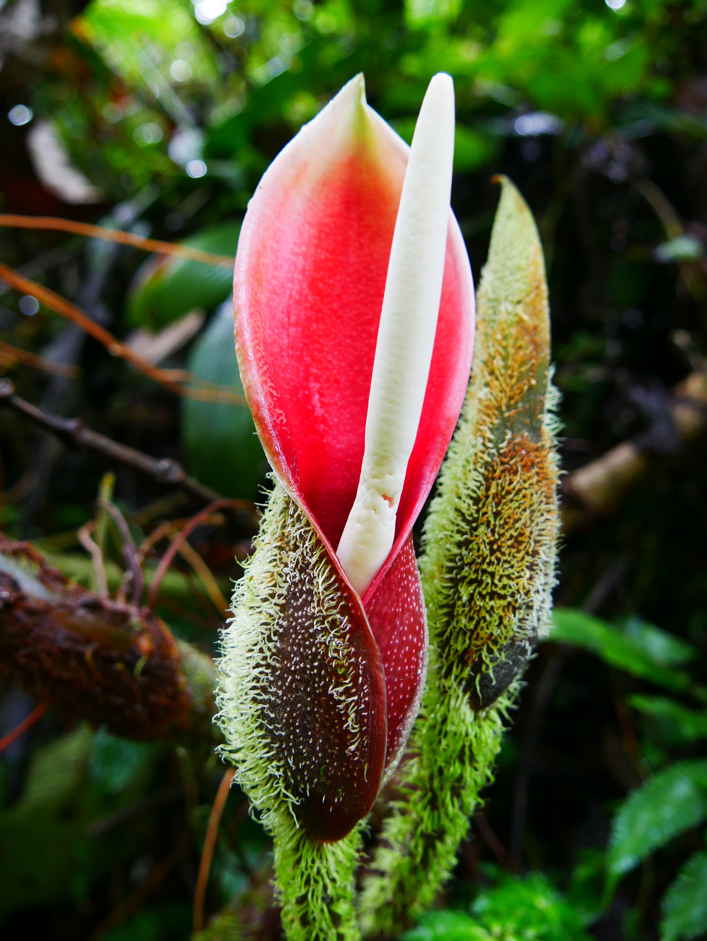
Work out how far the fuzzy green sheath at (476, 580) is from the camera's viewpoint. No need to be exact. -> I'd estimate 14cm.
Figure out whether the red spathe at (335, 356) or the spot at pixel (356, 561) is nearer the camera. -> The spot at pixel (356, 561).
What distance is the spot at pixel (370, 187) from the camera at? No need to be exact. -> The spot at pixel (370, 187) sits about 15cm away.
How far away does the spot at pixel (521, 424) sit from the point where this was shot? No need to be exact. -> Around 15cm.
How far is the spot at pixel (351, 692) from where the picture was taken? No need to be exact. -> 12cm.
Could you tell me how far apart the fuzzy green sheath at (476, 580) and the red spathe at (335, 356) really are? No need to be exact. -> It's about 5cm.
